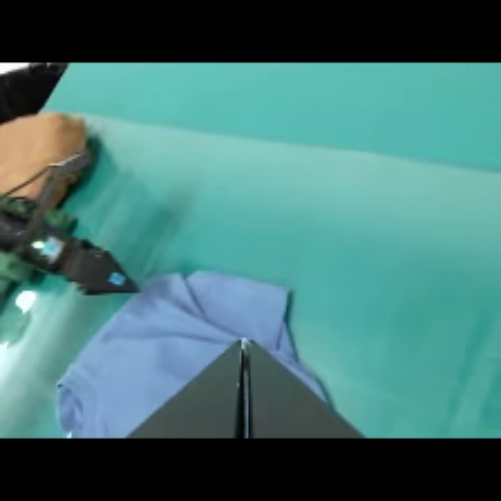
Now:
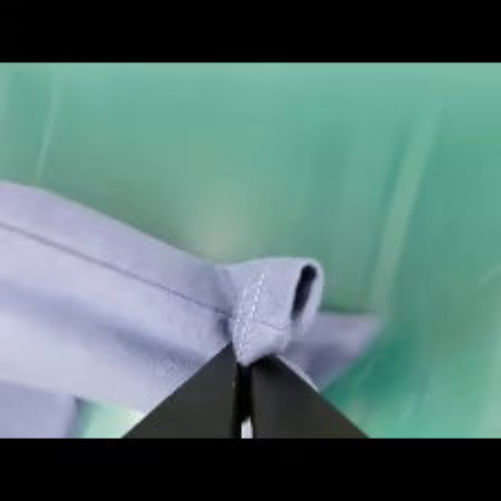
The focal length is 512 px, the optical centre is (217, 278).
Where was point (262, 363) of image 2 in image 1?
on the gripper
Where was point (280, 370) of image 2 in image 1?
on the gripper
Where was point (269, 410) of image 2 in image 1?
on the gripper
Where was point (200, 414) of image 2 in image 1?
on the gripper
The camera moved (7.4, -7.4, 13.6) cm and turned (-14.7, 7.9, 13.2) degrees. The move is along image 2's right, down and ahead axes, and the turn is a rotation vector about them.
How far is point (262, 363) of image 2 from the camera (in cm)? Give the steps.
Same point in image 1: it moves with the camera, so can't triangulate
Depth by eye ≈ 14.7 cm
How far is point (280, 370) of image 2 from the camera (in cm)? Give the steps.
Same point in image 1: it moves with the camera, so can't triangulate
Depth by eye ≈ 14.1 cm
